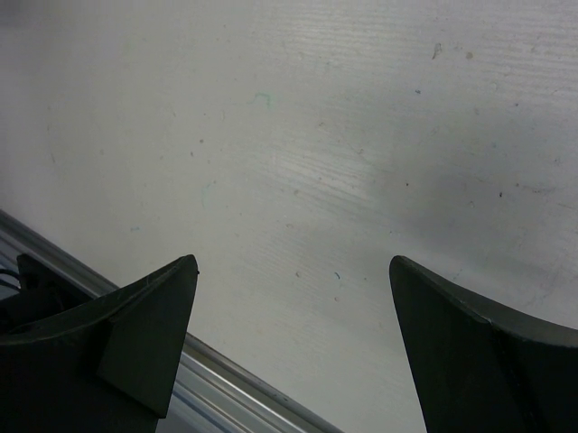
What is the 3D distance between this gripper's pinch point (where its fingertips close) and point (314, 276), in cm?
9.6

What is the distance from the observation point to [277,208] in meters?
0.244

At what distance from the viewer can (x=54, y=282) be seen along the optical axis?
0.439 m

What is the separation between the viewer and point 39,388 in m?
0.059

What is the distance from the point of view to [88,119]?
332 mm

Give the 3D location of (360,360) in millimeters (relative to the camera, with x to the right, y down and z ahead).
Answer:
(44, 95, 242)

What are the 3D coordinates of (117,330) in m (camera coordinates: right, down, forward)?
(-0.042, 0.026, 0.084)

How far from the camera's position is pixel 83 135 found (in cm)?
34.3

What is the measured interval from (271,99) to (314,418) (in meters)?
0.243

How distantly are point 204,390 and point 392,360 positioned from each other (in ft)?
0.657

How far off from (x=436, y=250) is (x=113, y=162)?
291mm

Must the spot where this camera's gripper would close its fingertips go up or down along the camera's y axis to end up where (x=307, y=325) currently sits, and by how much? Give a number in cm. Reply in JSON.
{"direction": "down", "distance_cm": 5.7}

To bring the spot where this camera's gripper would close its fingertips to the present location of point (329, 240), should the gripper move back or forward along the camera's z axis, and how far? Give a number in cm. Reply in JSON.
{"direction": "forward", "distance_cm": 8.0}

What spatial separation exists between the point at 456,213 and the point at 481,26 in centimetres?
8.7

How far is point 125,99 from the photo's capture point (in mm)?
297

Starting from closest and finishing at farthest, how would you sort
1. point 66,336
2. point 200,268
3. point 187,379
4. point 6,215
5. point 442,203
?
point 66,336 → point 442,203 → point 200,268 → point 187,379 → point 6,215

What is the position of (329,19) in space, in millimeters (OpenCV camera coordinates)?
(18, -110, 192)

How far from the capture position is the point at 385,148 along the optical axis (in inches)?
7.66

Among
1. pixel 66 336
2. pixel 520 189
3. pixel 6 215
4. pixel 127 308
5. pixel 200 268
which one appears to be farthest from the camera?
pixel 6 215

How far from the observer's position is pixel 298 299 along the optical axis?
25.6 centimetres

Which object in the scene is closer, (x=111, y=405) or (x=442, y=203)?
(x=111, y=405)

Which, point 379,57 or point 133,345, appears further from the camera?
point 379,57

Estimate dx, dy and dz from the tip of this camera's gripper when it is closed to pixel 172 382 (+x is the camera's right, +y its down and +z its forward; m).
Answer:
(-0.041, 0.037, -0.028)

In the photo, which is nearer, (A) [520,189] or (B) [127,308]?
(B) [127,308]

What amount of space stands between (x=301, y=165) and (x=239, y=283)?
0.372 ft

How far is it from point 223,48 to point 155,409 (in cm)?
21.3

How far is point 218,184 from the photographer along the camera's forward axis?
266mm
